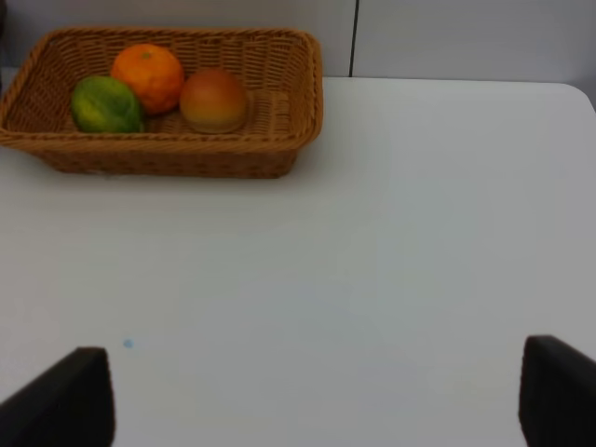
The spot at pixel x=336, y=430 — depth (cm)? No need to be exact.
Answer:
~38 cm
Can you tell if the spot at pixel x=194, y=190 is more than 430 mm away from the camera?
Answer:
Yep
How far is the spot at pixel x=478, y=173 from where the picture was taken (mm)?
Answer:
~559 mm
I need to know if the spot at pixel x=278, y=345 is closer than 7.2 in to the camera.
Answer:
Nope
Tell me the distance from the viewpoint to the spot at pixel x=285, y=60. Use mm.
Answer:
~610 mm
